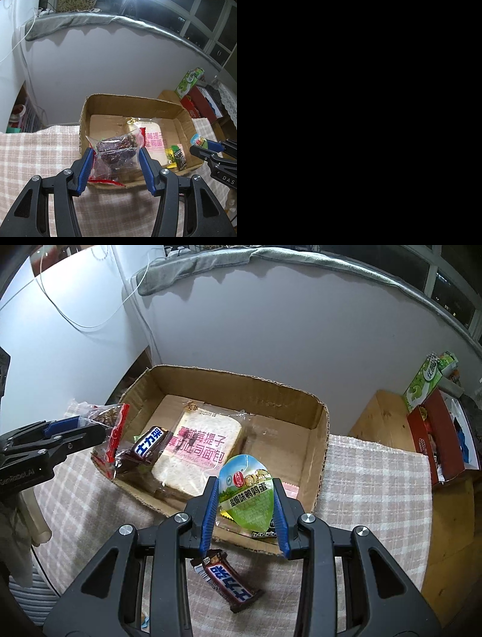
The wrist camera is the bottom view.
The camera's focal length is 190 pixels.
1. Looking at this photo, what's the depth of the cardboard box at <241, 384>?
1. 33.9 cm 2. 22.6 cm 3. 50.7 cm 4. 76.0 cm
2
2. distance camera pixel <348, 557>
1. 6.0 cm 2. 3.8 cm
1
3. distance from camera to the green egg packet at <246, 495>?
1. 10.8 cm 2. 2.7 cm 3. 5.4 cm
1
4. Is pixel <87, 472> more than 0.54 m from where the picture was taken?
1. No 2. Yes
1
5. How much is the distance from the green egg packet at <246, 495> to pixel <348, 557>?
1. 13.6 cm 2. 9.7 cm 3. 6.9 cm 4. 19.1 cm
3
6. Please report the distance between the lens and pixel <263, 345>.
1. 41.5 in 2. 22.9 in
2
